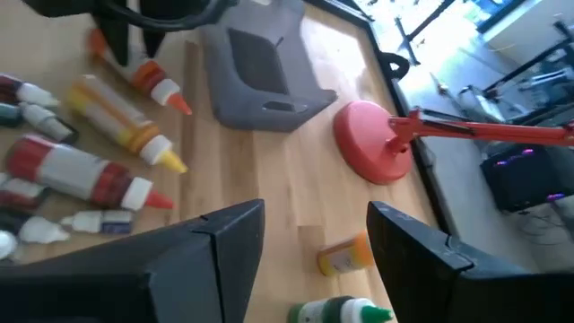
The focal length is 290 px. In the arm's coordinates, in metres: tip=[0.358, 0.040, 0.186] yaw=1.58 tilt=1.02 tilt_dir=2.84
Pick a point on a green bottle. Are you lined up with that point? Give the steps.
Green bottle: at (339, 309)
Going straight down, the gripper lands at: (204, 293)
Error right in the picture ≈ 0.093 m
Error up in the picture ≈ -0.016 m
Picture right, in the arm's axes = (cos(yaw), sin(yaw)) = (cos(1.58), sin(1.58)) = (-0.009, 1.000)
Picture up, in the arm's axes = (-sin(yaw), cos(yaw)) = (-1.000, -0.009)
Move = error right * picture right + error up * picture up = 0.093 * (-0.009, 1.000) + (-0.016) * (-1.000, -0.009) = (0.015, 0.093) m
Target = tip + move = (0.358, 0.040) + (0.015, 0.093) = (0.373, 0.133) m
Distance to move = sqrt(0.015^2 + 0.093^2) = 0.094 m
Lined up (within 0.02 m)? 0.094 >= 0.02, so no
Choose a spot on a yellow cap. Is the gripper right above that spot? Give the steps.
Yellow cap: at (170, 160)
Going straight down, the gripper lands at: (204, 293)
Error right in the picture ≈ -0.056 m
Error up in the picture ≈ 0.111 m
Picture right, in the arm's axes = (cos(yaw), sin(yaw)) = (cos(1.58), sin(1.58)) = (-0.009, 1.000)
Picture up, in the arm's axes = (-sin(yaw), cos(yaw)) = (-1.000, -0.009)
Move = error right * picture right + error up * picture up = -0.056 * (-0.009, 1.000) + 0.111 * (-1.000, -0.009) = (-0.110, -0.057) m
Target = tip + move = (0.358, 0.040) + (-0.110, -0.057) = (0.248, -0.017) m
Distance to move = sqrt((-0.110)^2 + (-0.057)^2) = 0.124 m
Lined up (within 0.02 m)? 0.124 >= 0.02, so no
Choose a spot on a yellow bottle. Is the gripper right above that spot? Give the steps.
Yellow bottle: at (94, 101)
Going straight down, the gripper lands at: (204, 293)
Error right in the picture ≈ -0.131 m
Error up in the picture ≈ 0.142 m
Picture right, in the arm's axes = (cos(yaw), sin(yaw)) = (cos(1.58), sin(1.58)) = (-0.009, 1.000)
Picture up, in the arm's axes = (-sin(yaw), cos(yaw)) = (-1.000, -0.009)
Move = error right * picture right + error up * picture up = -0.131 * (-0.009, 1.000) + 0.142 * (-1.000, -0.009) = (-0.141, -0.132) m
Target = tip + move = (0.358, 0.040) + (-0.141, -0.132) = (0.217, -0.092) m
Distance to move = sqrt((-0.141)^2 + (-0.132)^2) = 0.193 m
Lined up (within 0.02 m)? 0.193 >= 0.02, so no
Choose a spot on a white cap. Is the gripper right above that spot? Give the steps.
White cap: at (40, 231)
Going straight down, the gripper lands at: (204, 293)
Error right in the picture ≈ -0.127 m
Error up in the picture ≈ 0.027 m
Picture right, in the arm's axes = (cos(yaw), sin(yaw)) = (cos(1.58), sin(1.58)) = (-0.009, 1.000)
Picture up, in the arm's axes = (-sin(yaw), cos(yaw)) = (-1.000, -0.009)
Move = error right * picture right + error up * picture up = -0.127 * (-0.009, 1.000) + 0.027 * (-1.000, -0.009) = (-0.026, -0.127) m
Target = tip + move = (0.358, 0.040) + (-0.026, -0.127) = (0.332, -0.087) m
Distance to move = sqrt((-0.026)^2 + (-0.127)^2) = 0.130 m
Lined up (within 0.02 m)? 0.130 >= 0.02, so no
